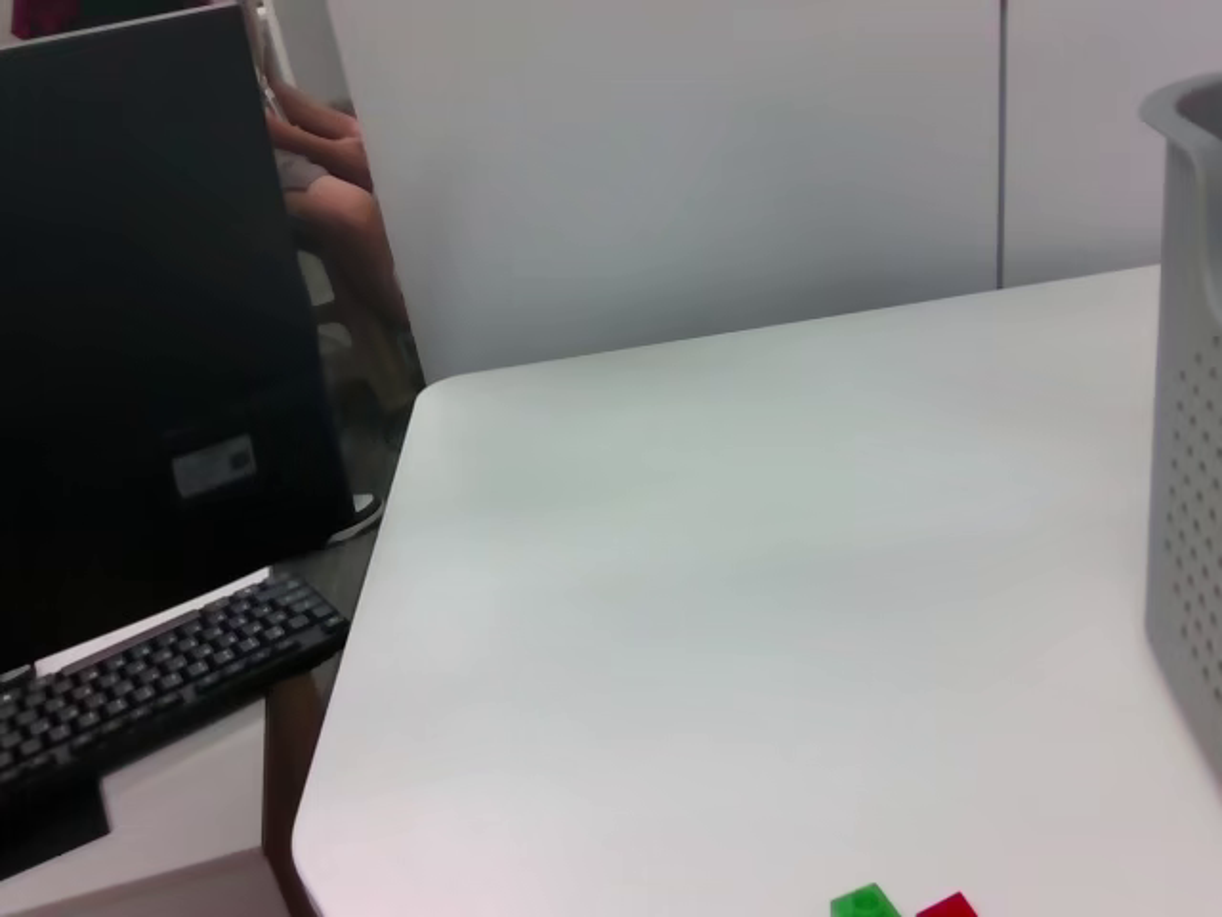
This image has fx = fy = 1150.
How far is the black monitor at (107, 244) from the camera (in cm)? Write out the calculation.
True size ≈ 34.8 cm
Edge pixels: (66, 37), (179, 601)
Apparent size = √((179 − 66)² + (601 − 37)²) = 575 px
Distance = focal length × true size ÷ apparent size = 1150 × 34.8 ÷ 575 = 69.6 cm
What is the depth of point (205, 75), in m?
0.608
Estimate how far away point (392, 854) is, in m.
0.387
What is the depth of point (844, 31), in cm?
68.0
